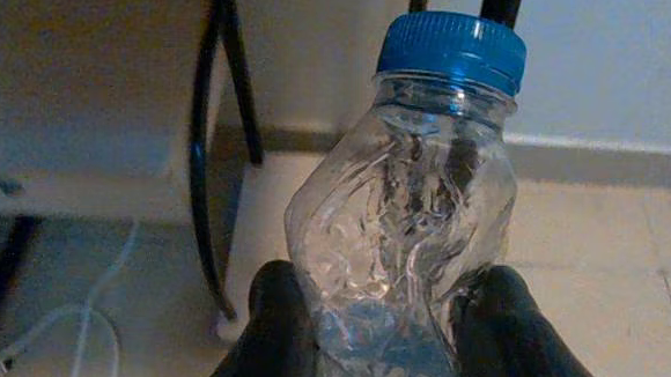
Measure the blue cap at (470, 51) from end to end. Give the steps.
True size ≈ 2.5 cm
Opposite edges: (386, 37), (525, 61)
Size in pixels = sqrt((525 - 386)^2 + (61 - 37)^2) = 141 px
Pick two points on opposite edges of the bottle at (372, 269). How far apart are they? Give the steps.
True size ≈ 3.4 cm
Opposite edges: (294, 261), (473, 280)
Size in pixels = sqrt((473 - 294)^2 + (280 - 261)^2) = 180 px
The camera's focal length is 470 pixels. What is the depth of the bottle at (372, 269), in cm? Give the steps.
Depth = focal length * true size / size in pixels = 470 * 3.4 / 180 = 8.9 cm
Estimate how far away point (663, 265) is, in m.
0.790
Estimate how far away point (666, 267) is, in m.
0.788
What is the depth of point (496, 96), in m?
0.081
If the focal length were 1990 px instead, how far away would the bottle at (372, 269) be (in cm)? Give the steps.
Depth = focal length * true size / size in pixels = 1990 * 3.4 / 180 = 37.6 cm
